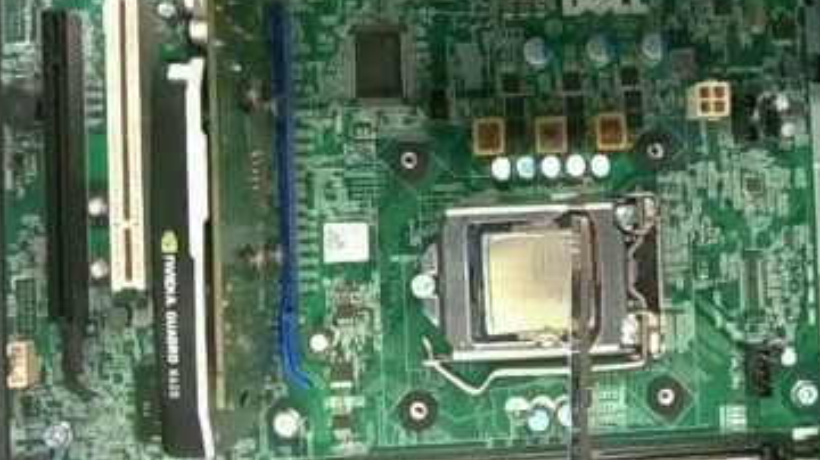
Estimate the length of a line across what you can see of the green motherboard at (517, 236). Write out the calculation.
True span ≈ 24.3 cm
Edge pixels: (5, 233), (814, 238)
Span in pixels = √((814 - 5)² + (238 - 233)²) = 809 px
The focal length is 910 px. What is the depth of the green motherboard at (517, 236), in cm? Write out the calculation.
Depth = focal length · true span / span in pixels = 910 · 24.3 / 809 = 27.3 cm
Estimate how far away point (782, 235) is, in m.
0.281
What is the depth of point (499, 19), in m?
0.277
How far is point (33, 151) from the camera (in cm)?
26.5
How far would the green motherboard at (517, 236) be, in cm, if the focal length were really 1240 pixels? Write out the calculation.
Depth = focal length · true span / span in pixels = 1240 · 24.3 / 809 = 37.2 cm
